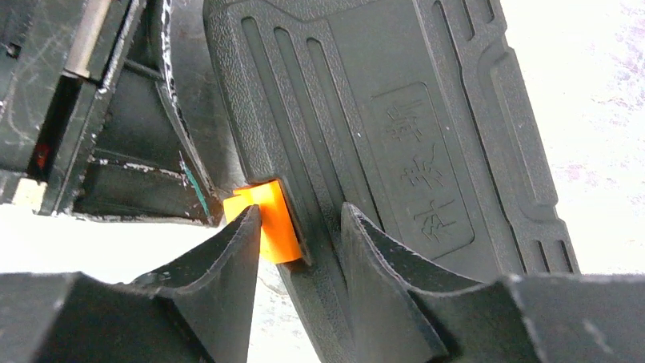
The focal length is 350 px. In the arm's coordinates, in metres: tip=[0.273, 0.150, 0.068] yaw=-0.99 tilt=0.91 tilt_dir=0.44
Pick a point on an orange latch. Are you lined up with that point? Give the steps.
Orange latch: at (281, 251)
Going straight down, the gripper lands at: (301, 211)
Offset right in the image ≈ -0.009 m
Offset up in the image ≈ -0.017 m
Image right, in the arm's axes = (cos(yaw), sin(yaw)) = (cos(-0.99), sin(-0.99)) = (0.549, -0.836)
Image up, in the arm's axes = (-sin(yaw), cos(yaw)) = (0.836, 0.549)
Move = offset right × image right + offset up × image up = -0.009 × (0.549, -0.836) + (-0.017) × (0.836, 0.549) = (-0.019, -0.002) m
Goal = tip + move = (0.273, 0.150) + (-0.019, -0.002) = (0.254, 0.148) m
Distance to move = √((-0.019)² + (-0.002)²) = 0.019 m
Lined up (within 0.02 m)? 0.019 < 0.02, so yes
